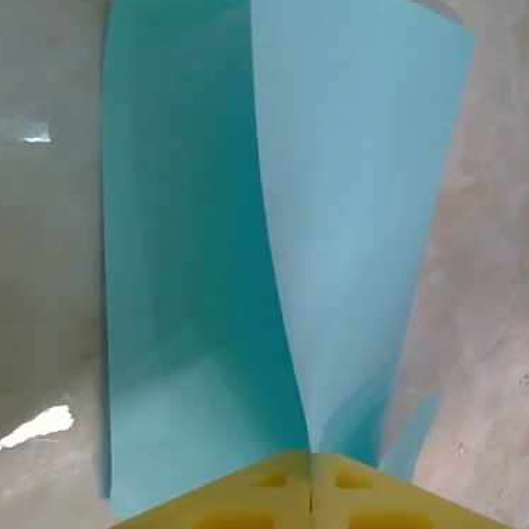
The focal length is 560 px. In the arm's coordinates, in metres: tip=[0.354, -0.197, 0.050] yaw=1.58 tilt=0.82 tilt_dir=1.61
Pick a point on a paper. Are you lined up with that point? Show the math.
Paper: at (227, 377)
Spot straight below the gripper: (187, 392)
Gap right in the image ≈ 0.011 m
Gap up in the image ≈ -0.001 m
Image right, in the arm's axes = (cos(yaw), sin(yaw)) = (cos(1.58), sin(1.58)) = (-0.009, 1.000)
Image up, in the arm's axes = (-sin(yaw), cos(yaw)) = (-1.000, -0.009)
Move = gap right × image right + gap up × image up = 0.011 × (-0.009, 1.000) + (-0.001) × (-1.000, -0.009) = (0.001, 0.011) m
Goal = tip + move = (0.354, -0.197) + (0.001, 0.011) = (0.355, -0.186) m
Distance to move = √(0.001² + 0.011²) = 0.011 m
Lined up (within 0.02 m)? 0.011 < 0.02, so yes
